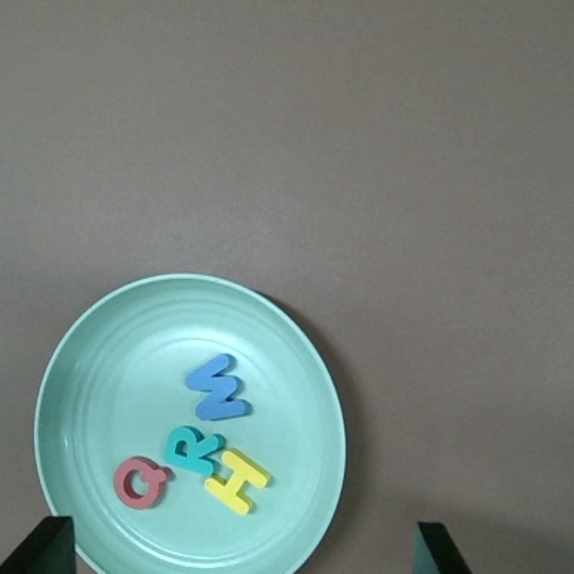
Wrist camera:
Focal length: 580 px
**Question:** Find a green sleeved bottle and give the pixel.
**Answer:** I can't spot any green sleeved bottle.

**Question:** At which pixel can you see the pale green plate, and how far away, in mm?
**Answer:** column 86, row 416, 376 millimeters

